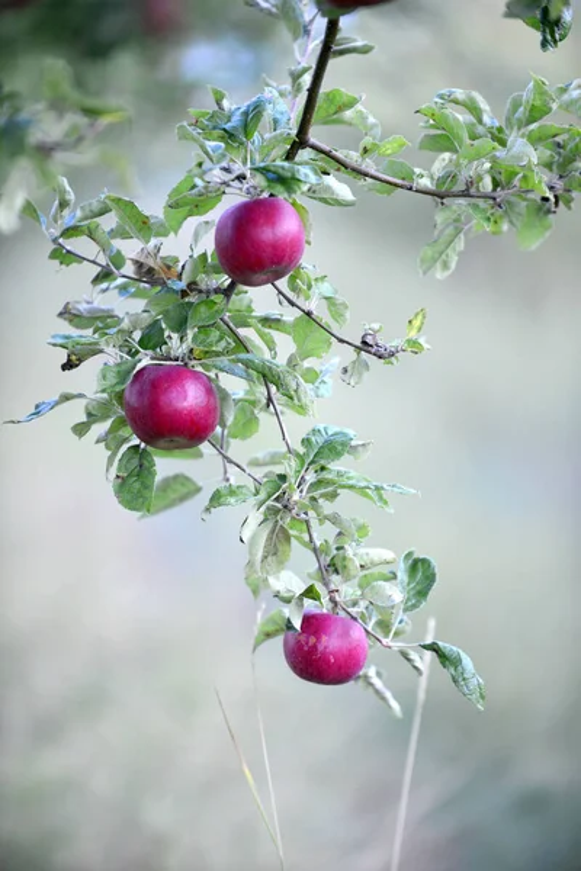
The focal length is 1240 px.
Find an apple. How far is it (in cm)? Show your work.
Position in the image: (172, 407)
Endpoints: (125, 392), (218, 420)
Apparent size = sqrt((218 - 125)^2 + (420 - 392)^2) = 97 px
Physical size ≈ 7.0 cm
Depth = focal length * physical size / apparent size = 1240 * 7.0 / 97 = 89.5 cm
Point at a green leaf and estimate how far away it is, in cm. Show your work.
Position in the image: (278, 379)
Endpoints: (233, 354), (311, 401)
Apparent size = sqrt((311 - 233)^2 + (401 - 354)^2) = 91 px
Physical size ≈ 6.6 cm
Depth = focal length * physical size / apparent size = 1240 * 6.6 / 91 = 89.9 cm
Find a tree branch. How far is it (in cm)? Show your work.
Position in the image: (411, 185)
Endpoints: (301, 147), (533, 193)
Apparent size = sqrt((533 - 301)^2 + (193 - 147)^2) = 237 px
Physical size ≈ 19.1 cm
Depth = focal length * physical size / apparent size = 1240 * 19.1 / 237 = 99.9 cm
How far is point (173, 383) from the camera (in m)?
0.893
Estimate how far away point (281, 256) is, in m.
0.875
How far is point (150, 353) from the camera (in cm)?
92.6
